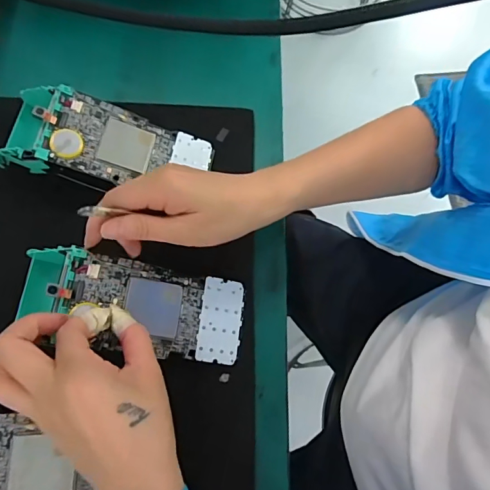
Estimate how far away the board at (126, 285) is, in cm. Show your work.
Edges: (24, 283), (240, 331)
Physical size ≈ 16.5 cm
Size in pixels = √((240 − 24)² + (331 − 283)²) = 221 px
Focal length ≈ 430 px
Distance = focal length × physical size / size in pixels = 430 × 16.5 / 221 = 32.1 cm
